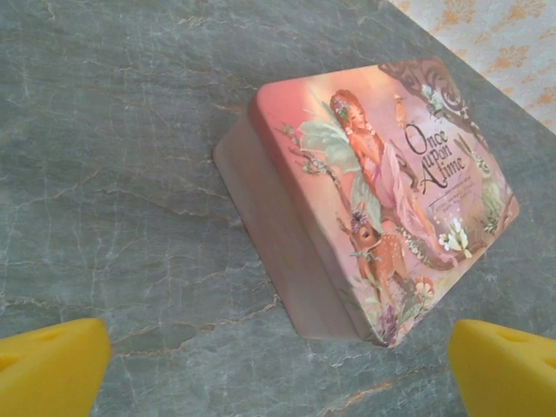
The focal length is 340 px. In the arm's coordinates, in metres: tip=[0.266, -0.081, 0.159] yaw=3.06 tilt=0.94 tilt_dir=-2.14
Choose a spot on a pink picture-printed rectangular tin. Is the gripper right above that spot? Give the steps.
Pink picture-printed rectangular tin: pixel (367, 171)
Going straight down, the gripper lands at: (152, 334)
Offset right in the picture ≈ 0.112 m
Offset up in the picture ≈ 0.103 m
Picture right, in the arm's axes = (cos(yaw), sin(yaw)) = (cos(3.06), sin(3.06)) = (-0.997, 0.082)
Picture up, in the arm's axes = (-sin(yaw), cos(yaw)) = (-0.082, -0.997)
Move = offset right × picture right + offset up × picture up = 0.112 × (-0.997, 0.082) + 0.103 × (-0.082, -0.997) = (-0.120, -0.094) m
Target = tip + move = (0.266, -0.081) + (-0.120, -0.094) = (0.146, -0.175) m
Length of the move = √((-0.120)² + (-0.094)²) = 0.152 m
Lined up (within 0.02 m)? 0.152 ≥ 0.02, so no
